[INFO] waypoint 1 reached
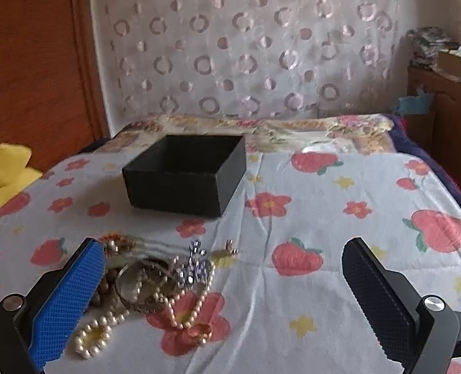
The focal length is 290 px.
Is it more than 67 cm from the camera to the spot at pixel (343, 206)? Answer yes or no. No.
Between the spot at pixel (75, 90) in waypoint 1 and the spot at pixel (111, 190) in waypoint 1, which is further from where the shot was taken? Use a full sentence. Between the spot at pixel (75, 90) in waypoint 1 and the spot at pixel (111, 190) in waypoint 1, the one that lies farther from the camera is the spot at pixel (75, 90) in waypoint 1.
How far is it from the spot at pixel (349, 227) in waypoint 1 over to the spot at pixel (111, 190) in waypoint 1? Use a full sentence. The spot at pixel (349, 227) in waypoint 1 and the spot at pixel (111, 190) in waypoint 1 are 33.5 cm apart.
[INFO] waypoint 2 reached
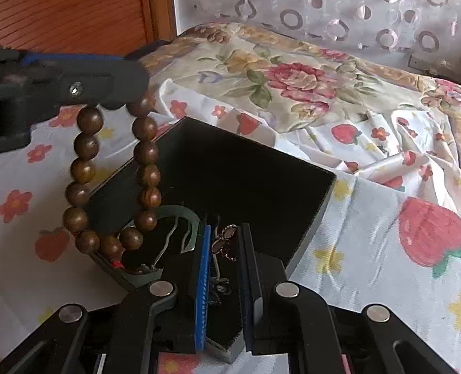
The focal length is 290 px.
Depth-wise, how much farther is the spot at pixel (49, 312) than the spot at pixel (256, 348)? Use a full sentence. In this image, the spot at pixel (49, 312) is behind the spot at pixel (256, 348) by roughly 10.2 cm.
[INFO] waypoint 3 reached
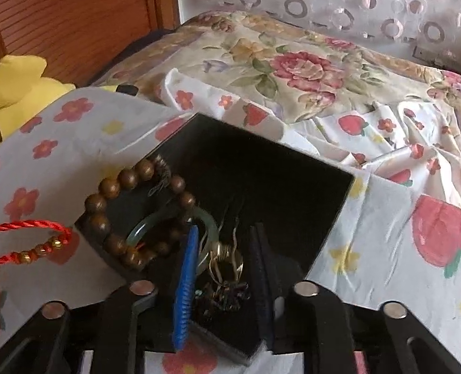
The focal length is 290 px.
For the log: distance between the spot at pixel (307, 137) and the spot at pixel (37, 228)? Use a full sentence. The vector from the spot at pixel (307, 137) to the spot at pixel (37, 228) has a length of 59.6 cm.
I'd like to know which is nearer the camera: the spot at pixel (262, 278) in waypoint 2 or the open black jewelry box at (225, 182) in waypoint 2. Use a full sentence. Of the open black jewelry box at (225, 182) in waypoint 2 and the spot at pixel (262, 278) in waypoint 2, the one nearer the lens is the spot at pixel (262, 278) in waypoint 2.
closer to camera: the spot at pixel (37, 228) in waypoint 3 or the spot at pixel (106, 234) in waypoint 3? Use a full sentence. Weighing the spot at pixel (37, 228) in waypoint 3 against the spot at pixel (106, 234) in waypoint 3 for camera distance, the nearer is the spot at pixel (106, 234) in waypoint 3.
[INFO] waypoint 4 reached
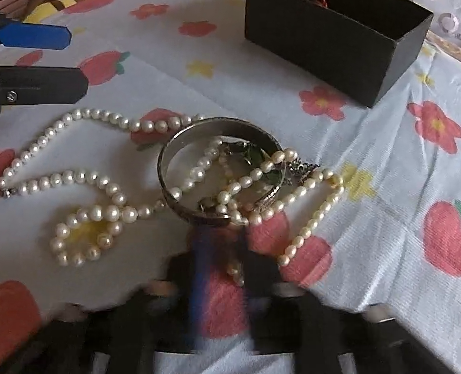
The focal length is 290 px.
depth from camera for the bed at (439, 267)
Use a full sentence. Seen from the camera, the bed at (439, 267) lies at a depth of 12.3 cm.
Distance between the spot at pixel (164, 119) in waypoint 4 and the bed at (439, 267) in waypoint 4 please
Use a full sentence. Measured point to point, the spot at pixel (164, 119) in waypoint 4 and the bed at (439, 267) in waypoint 4 are 18.3 cm apart.
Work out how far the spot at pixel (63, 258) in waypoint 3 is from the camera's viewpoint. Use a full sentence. The spot at pixel (63, 258) in waypoint 3 appears at a camera distance of 20.5 cm.
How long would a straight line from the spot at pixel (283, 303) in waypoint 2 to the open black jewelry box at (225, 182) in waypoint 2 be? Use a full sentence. A straight line from the spot at pixel (283, 303) in waypoint 2 to the open black jewelry box at (225, 182) in waypoint 2 would be 15.9 cm long.
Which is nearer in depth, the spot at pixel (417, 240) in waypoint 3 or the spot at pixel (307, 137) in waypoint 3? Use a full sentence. Comparing the spot at pixel (417, 240) in waypoint 3 with the spot at pixel (307, 137) in waypoint 3, the nearer to the camera is the spot at pixel (417, 240) in waypoint 3.
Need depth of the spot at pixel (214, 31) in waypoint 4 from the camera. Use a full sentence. The distance from the camera to the spot at pixel (214, 31) in waypoint 4 is 24.2 cm.
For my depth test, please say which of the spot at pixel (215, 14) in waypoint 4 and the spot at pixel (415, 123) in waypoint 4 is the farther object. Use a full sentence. Measured from the camera, the farther of the spot at pixel (215, 14) in waypoint 4 and the spot at pixel (415, 123) in waypoint 4 is the spot at pixel (215, 14) in waypoint 4.
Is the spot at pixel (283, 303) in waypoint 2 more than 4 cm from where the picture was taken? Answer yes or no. Yes.
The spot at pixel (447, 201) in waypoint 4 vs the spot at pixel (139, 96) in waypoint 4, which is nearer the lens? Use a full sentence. From the camera's viewpoint, the closer of the spot at pixel (447, 201) in waypoint 4 and the spot at pixel (139, 96) in waypoint 4 is the spot at pixel (447, 201) in waypoint 4.
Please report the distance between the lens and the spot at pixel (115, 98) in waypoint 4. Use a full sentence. The depth of the spot at pixel (115, 98) in waypoint 4 is 18.6 cm.
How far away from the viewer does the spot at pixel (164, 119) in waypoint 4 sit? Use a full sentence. Measured from the camera, the spot at pixel (164, 119) in waypoint 4 is 17.5 cm away.
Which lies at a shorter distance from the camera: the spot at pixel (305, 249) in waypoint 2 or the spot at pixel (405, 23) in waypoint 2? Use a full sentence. Of the spot at pixel (305, 249) in waypoint 2 and the spot at pixel (405, 23) in waypoint 2, nearest the camera position is the spot at pixel (305, 249) in waypoint 2.
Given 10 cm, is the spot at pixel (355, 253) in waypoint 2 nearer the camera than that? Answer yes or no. No.
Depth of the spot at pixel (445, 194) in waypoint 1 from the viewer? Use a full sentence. Judging by eye, the spot at pixel (445, 194) in waypoint 1 is 32.1 cm from the camera.
